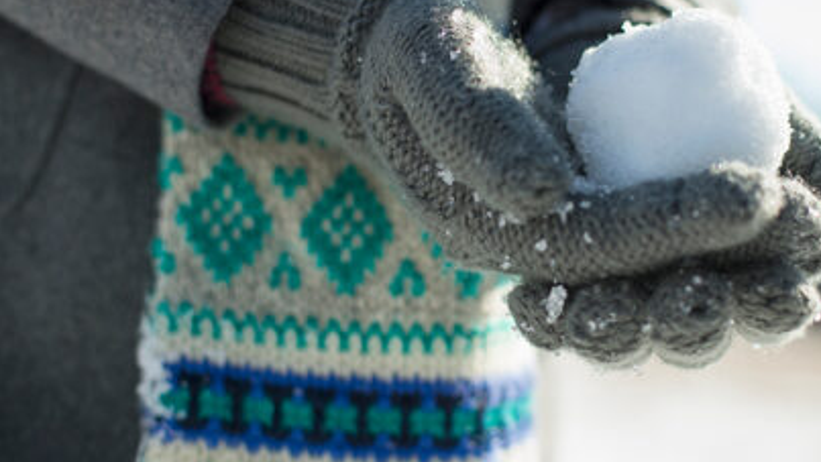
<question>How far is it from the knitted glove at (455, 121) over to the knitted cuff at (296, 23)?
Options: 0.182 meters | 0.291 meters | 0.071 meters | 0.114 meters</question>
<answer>0.114 meters</answer>
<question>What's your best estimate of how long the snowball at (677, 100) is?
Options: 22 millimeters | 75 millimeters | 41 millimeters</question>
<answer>75 millimeters</answer>
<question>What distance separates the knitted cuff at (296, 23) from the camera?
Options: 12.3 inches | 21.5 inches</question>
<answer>21.5 inches</answer>
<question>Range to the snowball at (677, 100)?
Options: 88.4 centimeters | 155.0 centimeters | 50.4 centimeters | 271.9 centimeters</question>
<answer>50.4 centimeters</answer>
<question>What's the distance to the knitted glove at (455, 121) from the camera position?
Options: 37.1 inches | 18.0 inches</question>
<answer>18.0 inches</answer>
